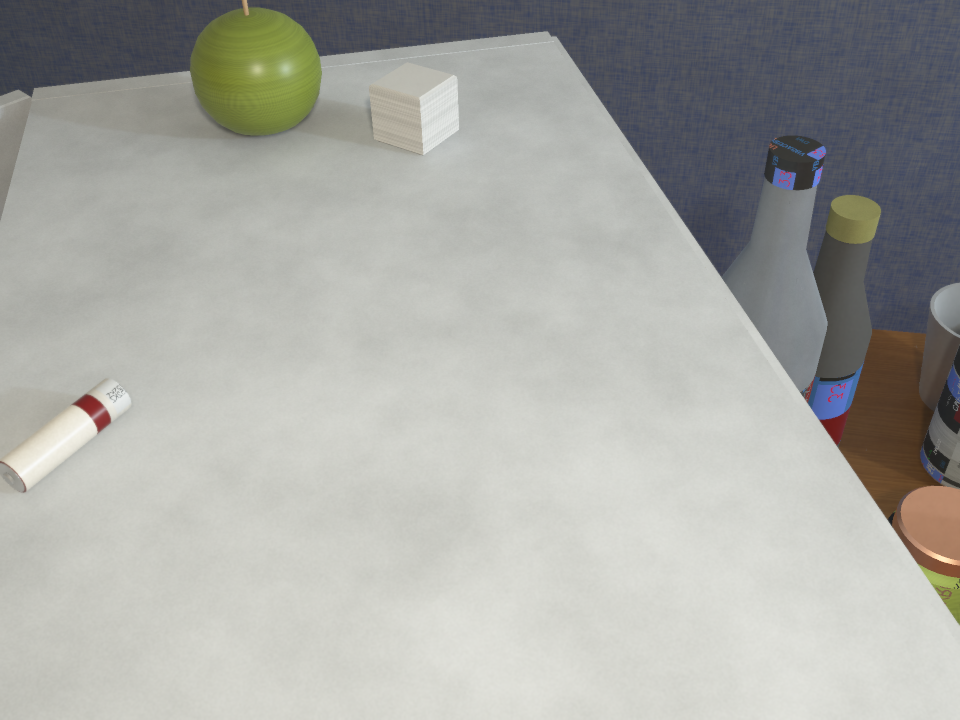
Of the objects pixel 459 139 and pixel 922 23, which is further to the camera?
pixel 922 23

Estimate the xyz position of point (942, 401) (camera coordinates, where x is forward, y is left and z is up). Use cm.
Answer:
(73.8, -33.7, -3.0)

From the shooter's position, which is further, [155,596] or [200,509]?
[200,509]

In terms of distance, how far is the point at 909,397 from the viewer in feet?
2.746

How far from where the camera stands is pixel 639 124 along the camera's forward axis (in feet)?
3.827

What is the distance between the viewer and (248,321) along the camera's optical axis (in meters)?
0.427

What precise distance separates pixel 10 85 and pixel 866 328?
109.8cm

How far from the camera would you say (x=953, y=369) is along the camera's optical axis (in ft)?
2.362

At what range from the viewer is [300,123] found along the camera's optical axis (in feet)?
1.841

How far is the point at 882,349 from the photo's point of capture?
0.884 m

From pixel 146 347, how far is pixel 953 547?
1.535 feet

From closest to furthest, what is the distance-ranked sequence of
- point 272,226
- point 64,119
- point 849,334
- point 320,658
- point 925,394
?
point 320,658, point 272,226, point 64,119, point 849,334, point 925,394

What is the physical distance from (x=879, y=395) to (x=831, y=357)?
0.194 meters

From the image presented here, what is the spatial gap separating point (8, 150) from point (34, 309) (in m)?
0.212

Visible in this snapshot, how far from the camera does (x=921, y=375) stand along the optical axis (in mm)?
830

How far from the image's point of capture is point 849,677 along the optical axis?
0.293 meters

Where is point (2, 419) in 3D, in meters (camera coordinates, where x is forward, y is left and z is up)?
(0.384, 0.181, -0.023)

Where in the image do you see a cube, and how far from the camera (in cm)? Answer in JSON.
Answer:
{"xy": [414, 108], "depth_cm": 51.3}
